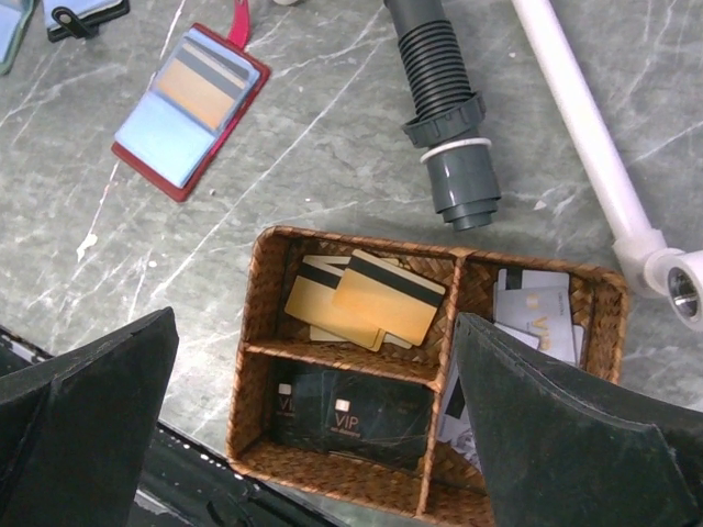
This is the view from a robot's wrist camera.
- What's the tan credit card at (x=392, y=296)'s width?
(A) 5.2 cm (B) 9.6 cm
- A
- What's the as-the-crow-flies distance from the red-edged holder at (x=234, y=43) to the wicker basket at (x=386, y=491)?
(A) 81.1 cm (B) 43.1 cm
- B
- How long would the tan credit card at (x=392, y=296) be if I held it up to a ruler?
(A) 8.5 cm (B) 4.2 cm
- A
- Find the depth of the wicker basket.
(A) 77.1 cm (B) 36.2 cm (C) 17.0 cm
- B
